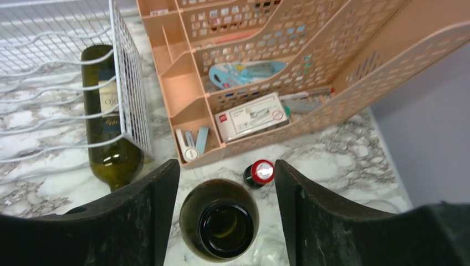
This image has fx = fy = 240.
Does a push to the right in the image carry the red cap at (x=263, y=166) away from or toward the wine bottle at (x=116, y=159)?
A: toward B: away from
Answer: B
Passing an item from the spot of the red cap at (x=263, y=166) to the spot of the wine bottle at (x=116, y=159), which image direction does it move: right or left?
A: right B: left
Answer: B
